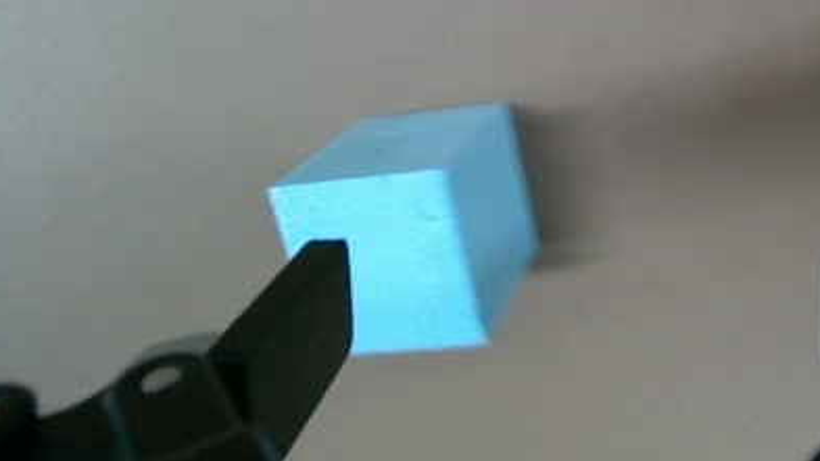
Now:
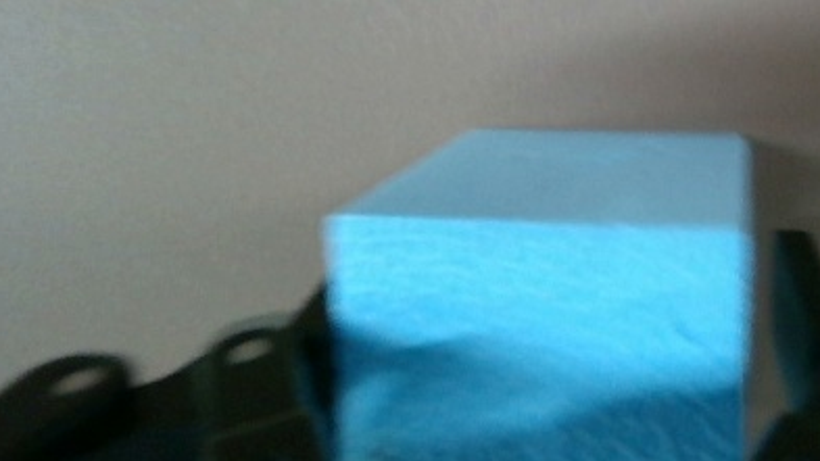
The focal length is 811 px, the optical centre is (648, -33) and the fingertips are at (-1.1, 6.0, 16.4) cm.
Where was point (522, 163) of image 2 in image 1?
[374, 141]
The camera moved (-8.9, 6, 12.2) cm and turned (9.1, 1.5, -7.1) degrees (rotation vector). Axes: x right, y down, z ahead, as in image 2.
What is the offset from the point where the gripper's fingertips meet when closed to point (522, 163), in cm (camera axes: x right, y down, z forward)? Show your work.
In image 1: (374, 141)
Lens distortion: small
Without the rotation = (374, 141) rotated by (-9.1, -1.5, 7.1) degrees = (308, 244)
Shift in x = 308 - 522 = -214 px
Pixels from centre = 308 - 648 = -340 px
Depth = (focal length × move right - pixels from centre × move ahead) / shift = (811 × (-8.9) - (-340) × 12.2) / (-214) = (-7217.9 - (-4148)) / (-214) = -3069.9 / (-214) = 14.3 cm
Right of the camera = (x - centre x) × depth / focal length = (522 - 648) × 14.3 / 811 = -2.2 cm
Down from the camera = (y - centre y) × depth / focal length = (163 - (-33)) × 14.3 / 811 = 3.5 cm
From the fingertips = (right, down, depth) - fingertips = (-2.2, 3.5, 14.3) - (-1.1, 6.0, 16.4) = (-1.1, -2.5, -2.1) cm
Between the fingers? no
